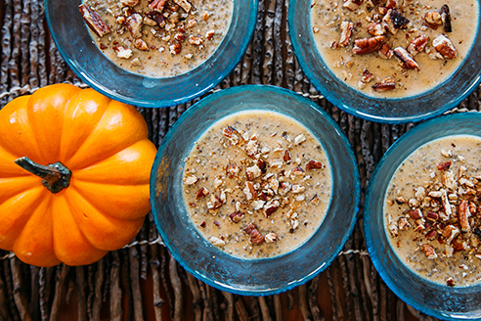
Prompt: What's the camera's distance to the blue glass bowl at [219, 259]?
Response: 32.9 cm

Prompt: At what distance from the camera does pixel [432, 164] appear?
Response: 32.3 cm

Prompt: what is distance of the glass bowl rim at [298, 102] to the camera
Response: 31.7 cm

Prompt: depth of the pumpkin stem at [48, 173]
Response: 31.2 cm

Prompt: Could you work out the distance between the pumpkin stem at [48, 173] and the blue glass bowl at [219, 259]?
Response: 11.2 cm

Prompt: Could you work out the distance between the glass bowl rim at [298, 102] and the chia seed pudding at [258, 185]?
Response: 5.4 cm

